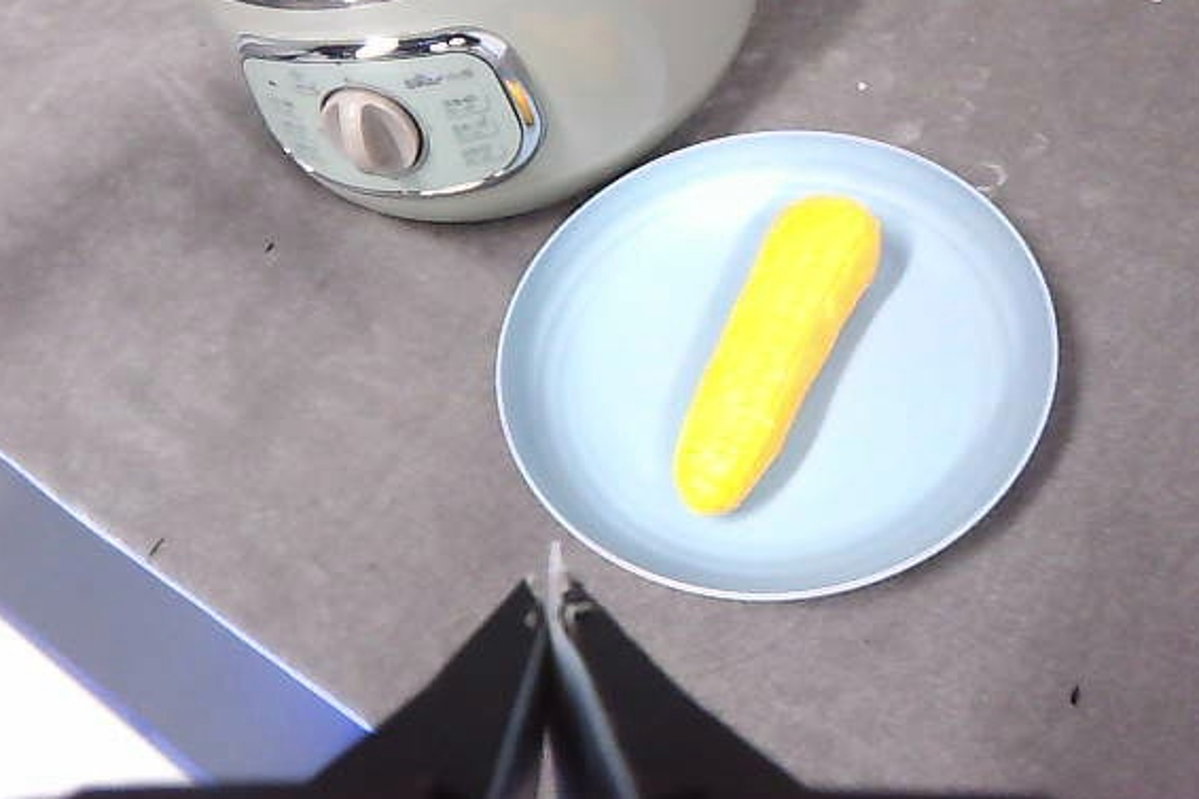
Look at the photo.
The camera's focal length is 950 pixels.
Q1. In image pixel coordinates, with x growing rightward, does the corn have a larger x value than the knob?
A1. Yes

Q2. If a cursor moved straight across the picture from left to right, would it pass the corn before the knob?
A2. No

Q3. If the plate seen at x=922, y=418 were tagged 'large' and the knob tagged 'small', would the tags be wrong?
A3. No

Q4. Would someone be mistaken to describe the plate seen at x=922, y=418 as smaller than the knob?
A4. Yes

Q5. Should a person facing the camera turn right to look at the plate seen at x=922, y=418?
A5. No

